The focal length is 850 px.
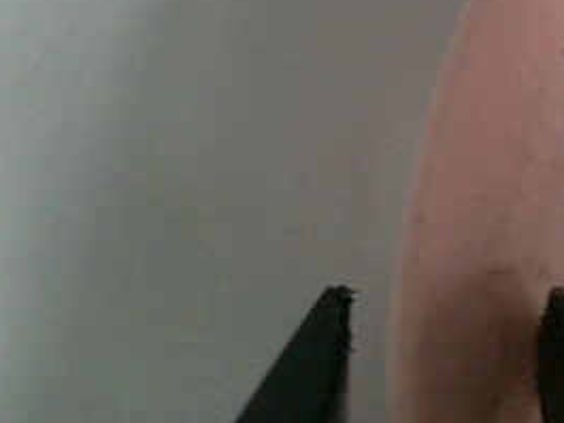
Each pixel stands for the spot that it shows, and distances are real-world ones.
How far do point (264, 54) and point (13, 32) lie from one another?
0.106ft

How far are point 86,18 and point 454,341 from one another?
0.201ft

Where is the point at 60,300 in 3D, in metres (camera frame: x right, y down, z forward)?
(-0.026, 0.010, 0.105)

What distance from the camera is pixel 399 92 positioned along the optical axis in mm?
107

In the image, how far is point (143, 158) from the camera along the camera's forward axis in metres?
0.11

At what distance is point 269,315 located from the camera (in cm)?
10.4

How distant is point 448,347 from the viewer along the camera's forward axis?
0.09 m

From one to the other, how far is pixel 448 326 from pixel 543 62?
0.03 m

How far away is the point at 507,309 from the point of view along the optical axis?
0.326ft

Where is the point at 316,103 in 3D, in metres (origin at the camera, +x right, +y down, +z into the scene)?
(0.004, -0.014, 0.108)

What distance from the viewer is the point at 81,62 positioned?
0.358 feet

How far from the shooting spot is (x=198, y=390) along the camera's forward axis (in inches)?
4.06

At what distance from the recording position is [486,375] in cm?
9.7

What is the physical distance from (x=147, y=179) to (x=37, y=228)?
14mm

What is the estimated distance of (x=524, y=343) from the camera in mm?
101

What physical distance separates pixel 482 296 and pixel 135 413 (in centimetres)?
4.2

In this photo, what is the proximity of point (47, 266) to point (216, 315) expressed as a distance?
21mm

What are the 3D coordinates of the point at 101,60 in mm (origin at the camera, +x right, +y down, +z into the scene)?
(-23, -19, 109)
